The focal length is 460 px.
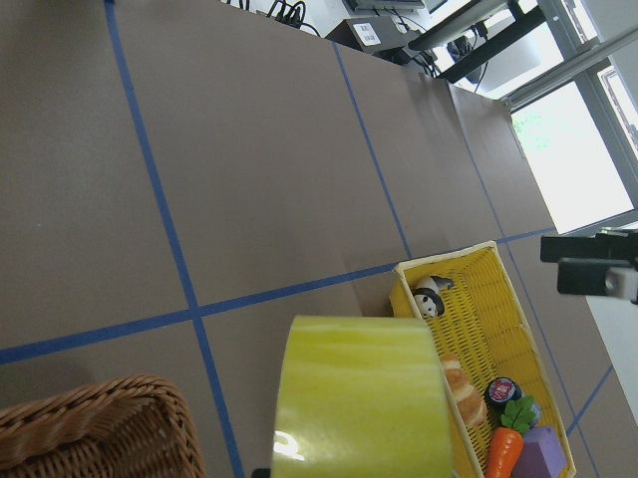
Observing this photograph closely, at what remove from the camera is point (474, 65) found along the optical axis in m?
1.11

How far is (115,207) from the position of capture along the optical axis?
1.356 ft

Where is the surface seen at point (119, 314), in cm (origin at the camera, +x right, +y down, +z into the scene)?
(-16.6, 6.1, 38.4)

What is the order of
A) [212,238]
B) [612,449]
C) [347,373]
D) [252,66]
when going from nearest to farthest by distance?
[347,373], [212,238], [252,66], [612,449]

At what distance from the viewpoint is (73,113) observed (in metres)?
0.42

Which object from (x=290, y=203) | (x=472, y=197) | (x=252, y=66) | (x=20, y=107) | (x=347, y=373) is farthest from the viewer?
(x=472, y=197)

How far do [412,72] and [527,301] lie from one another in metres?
0.55

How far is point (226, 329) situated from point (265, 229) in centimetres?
13.1

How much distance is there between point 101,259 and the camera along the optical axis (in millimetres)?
389

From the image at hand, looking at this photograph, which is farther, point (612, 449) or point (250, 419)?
point (612, 449)

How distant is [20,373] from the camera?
1.058 ft

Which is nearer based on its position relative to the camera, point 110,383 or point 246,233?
point 110,383

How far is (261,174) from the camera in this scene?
0.56 metres

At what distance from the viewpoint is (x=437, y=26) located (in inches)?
37.11

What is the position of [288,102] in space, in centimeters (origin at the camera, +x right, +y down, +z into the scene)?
(-4.2, -19.3, 64.3)

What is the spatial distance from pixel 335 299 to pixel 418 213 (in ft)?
0.95

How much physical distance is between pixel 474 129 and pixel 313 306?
772 millimetres

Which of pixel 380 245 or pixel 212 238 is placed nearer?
pixel 212 238

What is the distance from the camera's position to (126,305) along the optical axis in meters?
0.39

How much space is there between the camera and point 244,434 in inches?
16.79

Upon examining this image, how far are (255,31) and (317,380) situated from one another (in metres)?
0.61

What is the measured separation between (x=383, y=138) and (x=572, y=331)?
724 mm

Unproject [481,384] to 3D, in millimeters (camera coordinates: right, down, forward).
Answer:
(257, 227, 729)
